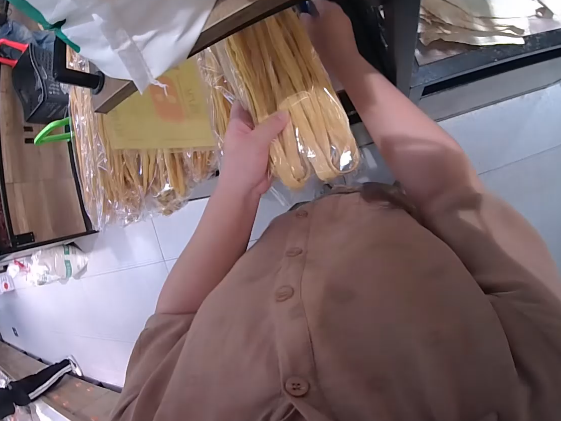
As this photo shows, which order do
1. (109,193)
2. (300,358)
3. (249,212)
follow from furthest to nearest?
(109,193) > (249,212) > (300,358)

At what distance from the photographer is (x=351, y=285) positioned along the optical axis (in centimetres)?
22.6

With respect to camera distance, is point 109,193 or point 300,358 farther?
point 109,193

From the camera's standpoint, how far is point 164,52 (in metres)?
0.148

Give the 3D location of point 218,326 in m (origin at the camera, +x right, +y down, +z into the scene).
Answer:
(-0.051, 0.098, 0.244)

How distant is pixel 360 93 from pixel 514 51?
0.315m

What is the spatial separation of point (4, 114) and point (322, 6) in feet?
7.695

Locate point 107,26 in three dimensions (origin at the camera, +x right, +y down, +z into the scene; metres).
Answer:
(-0.086, -0.091, 0.116)

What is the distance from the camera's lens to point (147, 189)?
0.528m

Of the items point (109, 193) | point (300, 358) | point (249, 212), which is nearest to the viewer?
point (300, 358)

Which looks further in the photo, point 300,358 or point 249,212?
point 249,212

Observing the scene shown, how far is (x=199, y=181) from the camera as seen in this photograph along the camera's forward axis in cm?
50.1

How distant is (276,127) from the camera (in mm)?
346

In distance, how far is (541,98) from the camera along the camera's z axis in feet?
3.110

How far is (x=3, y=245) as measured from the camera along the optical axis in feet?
4.320

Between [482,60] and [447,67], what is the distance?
0.067 metres

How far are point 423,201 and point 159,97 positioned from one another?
30.6cm

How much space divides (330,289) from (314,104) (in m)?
0.213

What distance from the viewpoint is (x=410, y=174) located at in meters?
0.340

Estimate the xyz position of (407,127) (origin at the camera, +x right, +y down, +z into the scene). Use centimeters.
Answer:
(14.6, -9.3, 32.4)

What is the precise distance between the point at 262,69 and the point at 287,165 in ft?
0.404

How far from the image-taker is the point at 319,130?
0.345m
